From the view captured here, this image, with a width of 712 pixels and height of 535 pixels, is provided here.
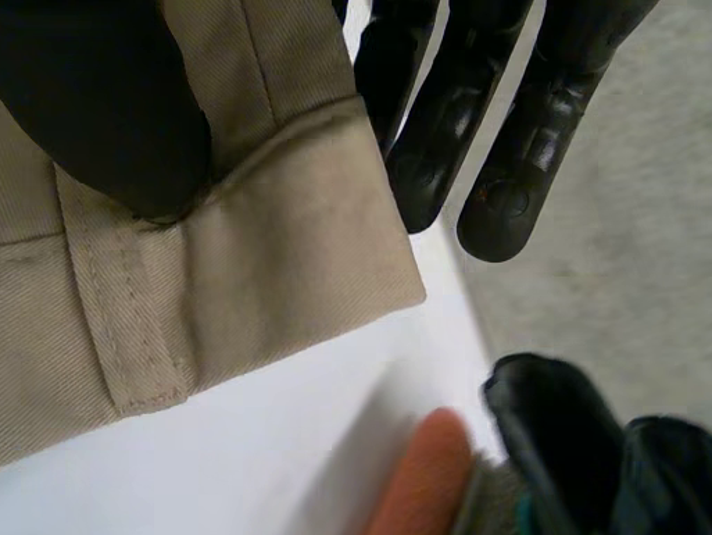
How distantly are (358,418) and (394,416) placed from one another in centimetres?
4.6

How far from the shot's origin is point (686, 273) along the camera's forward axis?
540 mm

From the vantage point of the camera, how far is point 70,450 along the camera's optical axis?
0.169 meters

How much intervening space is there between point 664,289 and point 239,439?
1.563 feet

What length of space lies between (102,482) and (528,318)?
1.690 feet

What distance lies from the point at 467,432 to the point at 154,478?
0.216 metres

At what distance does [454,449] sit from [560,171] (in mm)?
343

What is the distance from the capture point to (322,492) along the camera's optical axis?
10.81 inches

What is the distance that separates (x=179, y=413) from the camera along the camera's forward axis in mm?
211

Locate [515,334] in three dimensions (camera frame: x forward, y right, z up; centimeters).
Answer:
(62.4, 17.8, -7.4)

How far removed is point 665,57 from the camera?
50.2cm

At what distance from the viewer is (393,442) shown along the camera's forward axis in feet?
1.151

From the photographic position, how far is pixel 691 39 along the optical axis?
491 mm

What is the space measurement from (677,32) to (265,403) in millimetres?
491

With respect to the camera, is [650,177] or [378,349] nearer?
[378,349]

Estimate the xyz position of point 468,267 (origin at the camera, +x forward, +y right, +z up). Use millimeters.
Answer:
(616, 124, 0)

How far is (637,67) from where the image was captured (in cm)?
51.2

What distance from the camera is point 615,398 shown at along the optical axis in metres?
0.596

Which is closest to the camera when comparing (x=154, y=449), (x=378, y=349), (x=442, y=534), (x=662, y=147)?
(x=154, y=449)

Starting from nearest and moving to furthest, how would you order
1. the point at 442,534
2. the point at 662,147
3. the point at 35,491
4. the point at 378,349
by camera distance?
the point at 35,491, the point at 442,534, the point at 378,349, the point at 662,147

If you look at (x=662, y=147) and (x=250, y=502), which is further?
(x=662, y=147)

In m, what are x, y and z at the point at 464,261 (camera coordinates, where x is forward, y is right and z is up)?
(0.606, 0.118, 0.006)
